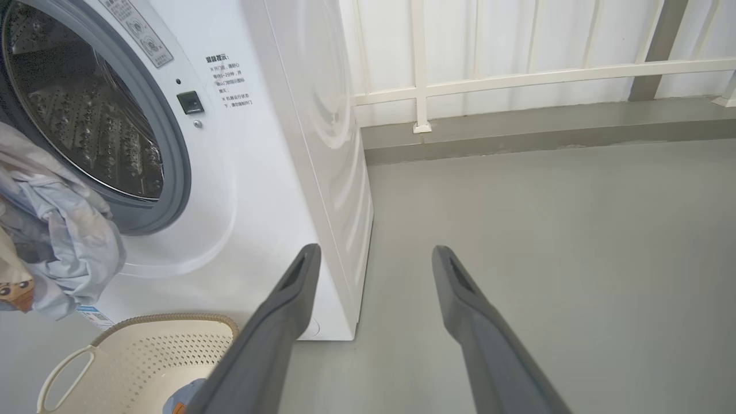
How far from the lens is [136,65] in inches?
10.70

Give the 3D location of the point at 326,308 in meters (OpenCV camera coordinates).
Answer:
(-0.065, 0.164, 0.445)

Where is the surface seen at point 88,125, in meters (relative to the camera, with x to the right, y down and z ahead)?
(-0.504, -0.143, 0.488)

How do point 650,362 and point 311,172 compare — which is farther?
point 650,362

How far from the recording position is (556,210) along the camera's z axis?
0.701m

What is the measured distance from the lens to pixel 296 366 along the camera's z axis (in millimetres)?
502

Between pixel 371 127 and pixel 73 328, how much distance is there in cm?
107.6

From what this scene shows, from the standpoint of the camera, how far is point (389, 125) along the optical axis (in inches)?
44.36

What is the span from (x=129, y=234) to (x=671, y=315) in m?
0.884

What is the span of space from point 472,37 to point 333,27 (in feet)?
2.099

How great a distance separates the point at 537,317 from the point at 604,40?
0.932 m

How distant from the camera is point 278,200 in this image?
328mm

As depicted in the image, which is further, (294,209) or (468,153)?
(468,153)

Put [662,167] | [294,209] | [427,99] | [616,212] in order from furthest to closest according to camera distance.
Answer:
[427,99], [662,167], [616,212], [294,209]

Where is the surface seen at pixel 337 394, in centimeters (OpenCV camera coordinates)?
(-4.9, 30.8, 45.2)

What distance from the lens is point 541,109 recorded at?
105.5cm

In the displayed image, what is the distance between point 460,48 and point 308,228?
0.863m

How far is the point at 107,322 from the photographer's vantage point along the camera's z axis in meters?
0.550

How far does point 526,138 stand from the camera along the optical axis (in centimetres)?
92.9

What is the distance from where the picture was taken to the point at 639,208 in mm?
653

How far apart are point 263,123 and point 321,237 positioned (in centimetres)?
16.1

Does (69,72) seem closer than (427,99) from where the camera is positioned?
Yes

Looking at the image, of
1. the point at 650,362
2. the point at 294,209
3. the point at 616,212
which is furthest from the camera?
the point at 616,212
